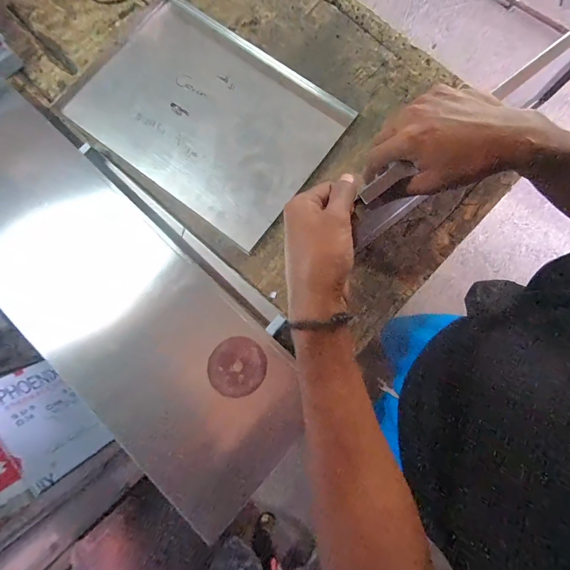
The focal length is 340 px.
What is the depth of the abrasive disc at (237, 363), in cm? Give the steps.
Opposite edges: (237, 336), (237, 398)
Real size ≈ 10.0 cm
Apparent size = 398 − 336 = 62 px
Distance = focal length × real size / apparent size = 340 × 10.0 / 62 = 54.8 cm
